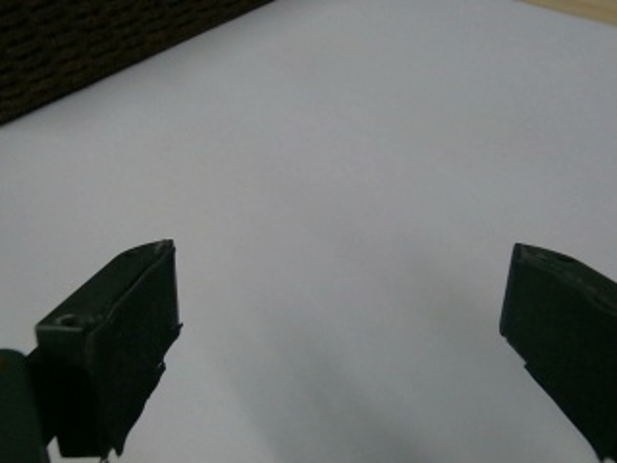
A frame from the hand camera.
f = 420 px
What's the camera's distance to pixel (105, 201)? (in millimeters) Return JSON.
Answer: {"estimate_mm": 270}
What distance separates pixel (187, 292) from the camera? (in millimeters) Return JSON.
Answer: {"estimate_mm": 218}
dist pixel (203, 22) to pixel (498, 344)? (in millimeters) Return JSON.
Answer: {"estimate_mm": 374}
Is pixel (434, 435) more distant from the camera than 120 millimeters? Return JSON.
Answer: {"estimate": true}
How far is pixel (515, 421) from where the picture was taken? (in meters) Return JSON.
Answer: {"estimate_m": 0.163}
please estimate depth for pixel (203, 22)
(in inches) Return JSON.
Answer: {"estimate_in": 15.6}
